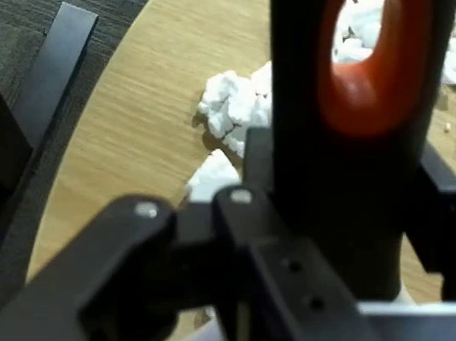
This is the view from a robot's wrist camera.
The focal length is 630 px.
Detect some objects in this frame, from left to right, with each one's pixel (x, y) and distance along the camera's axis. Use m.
1. white foam piece: [216, 90]; 0.404 m
2. white foam piece: [219, 123]; 0.397 m
3. white foam piece: [240, 105]; 0.398 m
4. white foam piece: [260, 78]; 0.411 m

